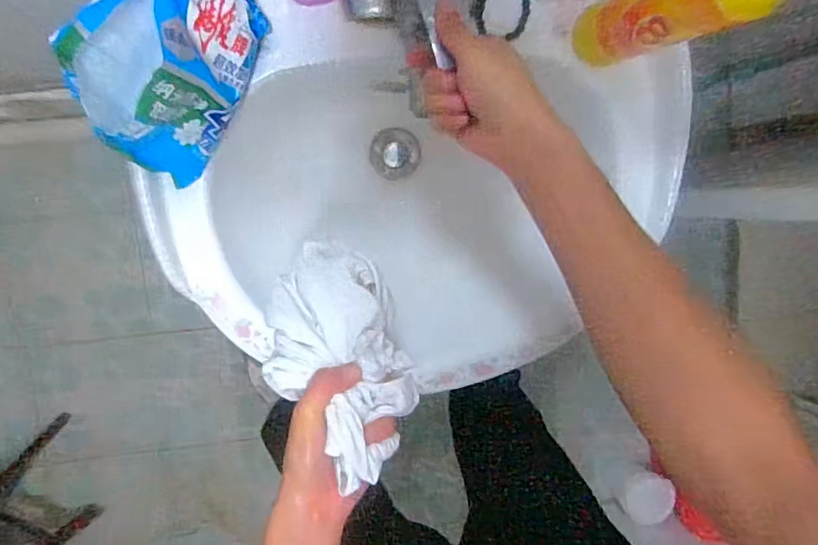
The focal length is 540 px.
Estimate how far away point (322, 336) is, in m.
0.39
